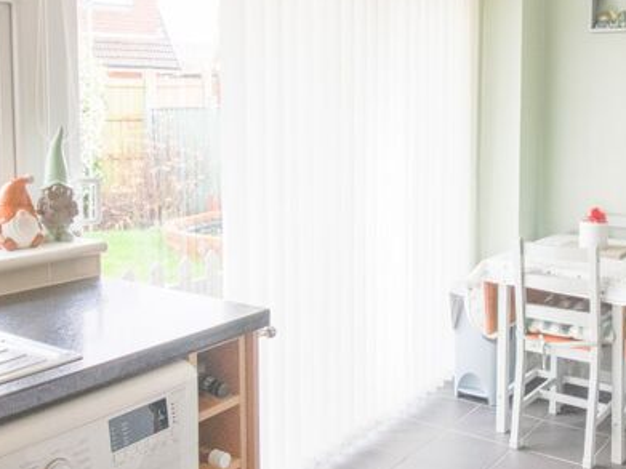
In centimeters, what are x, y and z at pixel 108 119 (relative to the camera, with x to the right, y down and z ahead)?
(-61, -36, 246)

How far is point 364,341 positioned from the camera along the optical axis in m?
3.27

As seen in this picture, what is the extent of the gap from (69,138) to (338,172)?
1.09 m

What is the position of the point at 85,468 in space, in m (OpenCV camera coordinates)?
(-0.38, 0.40, 1.40)

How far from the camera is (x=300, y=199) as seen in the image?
2880 millimetres

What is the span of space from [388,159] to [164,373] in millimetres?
1930

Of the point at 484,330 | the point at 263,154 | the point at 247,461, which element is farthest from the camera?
the point at 484,330

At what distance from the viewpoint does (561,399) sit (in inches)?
126

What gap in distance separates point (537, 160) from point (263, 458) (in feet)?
6.96

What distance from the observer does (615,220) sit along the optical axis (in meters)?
3.71

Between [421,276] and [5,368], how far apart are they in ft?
7.76

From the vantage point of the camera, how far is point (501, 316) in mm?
3242

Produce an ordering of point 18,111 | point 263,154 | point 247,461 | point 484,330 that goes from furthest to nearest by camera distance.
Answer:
point 484,330 → point 263,154 → point 18,111 → point 247,461

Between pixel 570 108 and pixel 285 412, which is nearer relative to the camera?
pixel 285 412

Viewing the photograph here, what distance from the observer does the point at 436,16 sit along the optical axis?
3502 millimetres

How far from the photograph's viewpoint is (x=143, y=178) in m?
2.59

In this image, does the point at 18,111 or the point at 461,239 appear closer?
the point at 18,111

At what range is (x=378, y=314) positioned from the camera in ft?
11.0

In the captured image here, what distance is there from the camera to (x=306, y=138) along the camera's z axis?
9.44 feet

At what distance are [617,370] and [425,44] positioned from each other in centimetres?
166

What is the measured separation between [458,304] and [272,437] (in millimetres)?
1290

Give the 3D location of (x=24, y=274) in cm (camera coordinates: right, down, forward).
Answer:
(-71, 10, 207)

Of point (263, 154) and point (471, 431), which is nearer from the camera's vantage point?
point (263, 154)
